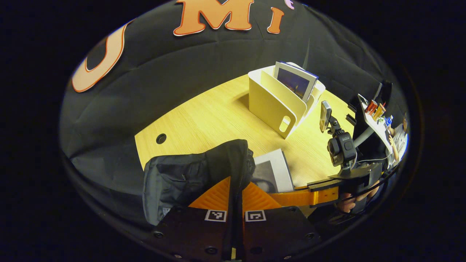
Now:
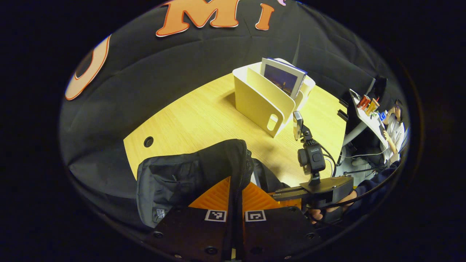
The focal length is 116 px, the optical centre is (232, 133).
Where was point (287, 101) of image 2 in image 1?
[299, 104]
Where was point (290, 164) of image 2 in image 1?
[300, 165]
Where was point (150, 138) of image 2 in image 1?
[163, 135]
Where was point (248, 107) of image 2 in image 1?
[262, 108]
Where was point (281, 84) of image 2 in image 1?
[293, 87]
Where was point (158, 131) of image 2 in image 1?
[171, 129]
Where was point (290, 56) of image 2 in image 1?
[300, 59]
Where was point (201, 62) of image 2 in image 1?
[216, 63]
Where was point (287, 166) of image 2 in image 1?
[297, 166]
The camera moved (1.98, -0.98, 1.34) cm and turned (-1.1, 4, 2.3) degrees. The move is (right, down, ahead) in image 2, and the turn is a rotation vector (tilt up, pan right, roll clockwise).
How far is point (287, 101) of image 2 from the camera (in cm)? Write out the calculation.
In image 1: (299, 104)
Lens distortion: too large to triangulate
Depth ~ 34.7 cm
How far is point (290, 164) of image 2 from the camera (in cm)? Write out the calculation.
In image 1: (300, 165)
Lens distortion: too large to triangulate
Depth ~ 35.4 cm
